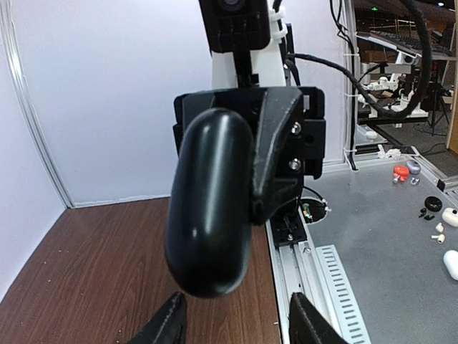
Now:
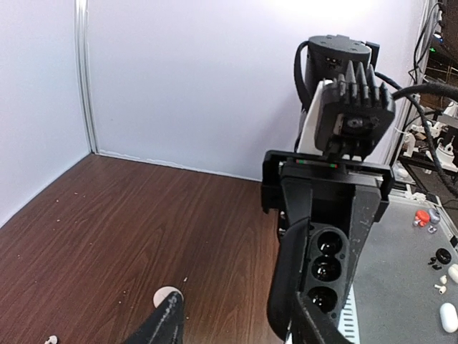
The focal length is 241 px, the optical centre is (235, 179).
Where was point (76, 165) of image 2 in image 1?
[56, 224]
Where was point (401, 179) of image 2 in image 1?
[371, 142]
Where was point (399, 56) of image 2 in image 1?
[325, 22]
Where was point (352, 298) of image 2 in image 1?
[344, 277]
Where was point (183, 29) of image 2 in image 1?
[112, 66]
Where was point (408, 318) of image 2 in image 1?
[411, 279]
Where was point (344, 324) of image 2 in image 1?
[341, 306]
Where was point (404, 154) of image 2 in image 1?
[369, 116]
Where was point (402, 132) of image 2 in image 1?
[353, 95]
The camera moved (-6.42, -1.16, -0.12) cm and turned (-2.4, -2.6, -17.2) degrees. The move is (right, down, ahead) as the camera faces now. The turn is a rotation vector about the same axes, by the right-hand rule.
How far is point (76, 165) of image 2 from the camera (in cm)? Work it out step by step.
In image 1: (56, 224)
Lens distortion: too large to triangulate
Depth by eye ≈ 69.1 cm
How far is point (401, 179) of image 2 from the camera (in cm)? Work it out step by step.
In image 1: (371, 142)
Lens distortion: too large to triangulate
Depth by eye ≈ 78.4 cm
